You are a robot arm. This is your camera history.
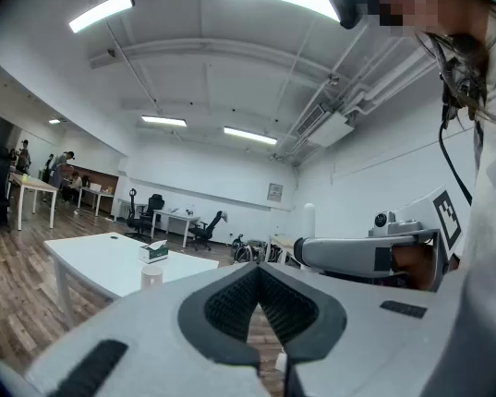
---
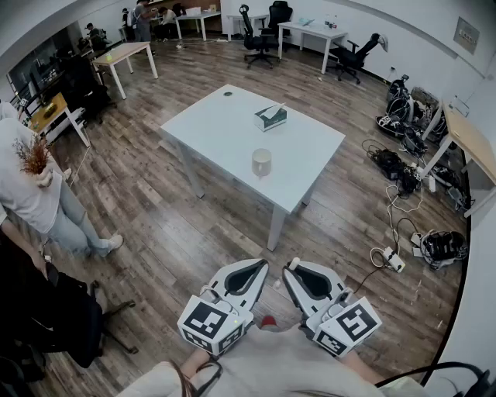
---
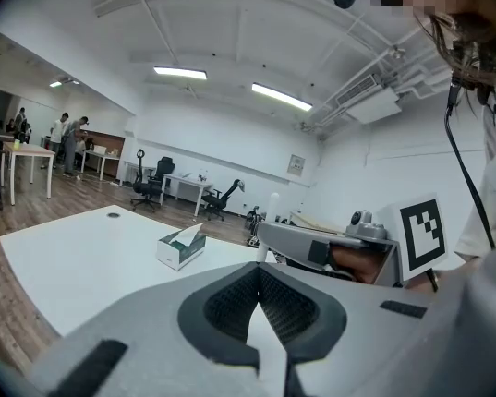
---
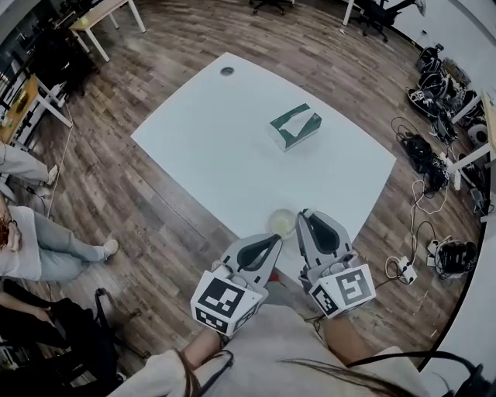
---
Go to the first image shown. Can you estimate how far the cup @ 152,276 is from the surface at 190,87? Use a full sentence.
Measured point to point, the surface at 190,87 and the cup @ 152,276 are 3.38 meters apart.
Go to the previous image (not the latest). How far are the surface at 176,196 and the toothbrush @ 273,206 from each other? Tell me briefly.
Straight-line distance, the surface at 176,196 to the toothbrush @ 273,206: 4.21 meters.
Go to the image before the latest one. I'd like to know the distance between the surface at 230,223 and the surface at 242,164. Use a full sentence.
The distance of the surface at 230,223 from the surface at 242,164 is about 1.61 meters.
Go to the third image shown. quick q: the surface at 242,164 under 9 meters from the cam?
yep
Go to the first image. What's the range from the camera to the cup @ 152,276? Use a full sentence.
Relative to the camera, the cup @ 152,276 sits at a depth of 0.41 meters.
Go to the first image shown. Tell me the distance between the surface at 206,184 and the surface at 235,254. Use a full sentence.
The distance from the surface at 206,184 to the surface at 235,254 is 2.25 meters.
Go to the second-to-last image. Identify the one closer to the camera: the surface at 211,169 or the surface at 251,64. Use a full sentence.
In the comparison between the surface at 211,169 and the surface at 251,64, the closer to the camera is the surface at 251,64.
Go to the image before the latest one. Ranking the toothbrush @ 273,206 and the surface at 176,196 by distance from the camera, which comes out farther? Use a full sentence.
Depth comparison of the toothbrush @ 273,206 and the surface at 176,196: the farther is the surface at 176,196.
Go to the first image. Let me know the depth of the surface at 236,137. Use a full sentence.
Relative to the camera, the surface at 236,137 sits at a depth of 3.80 meters.
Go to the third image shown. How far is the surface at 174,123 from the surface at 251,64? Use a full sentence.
The vector from the surface at 174,123 to the surface at 251,64 has a length of 2.56 meters.
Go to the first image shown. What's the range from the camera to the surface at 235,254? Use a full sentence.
Seen from the camera, the surface at 235,254 lies at a depth of 2.87 meters.
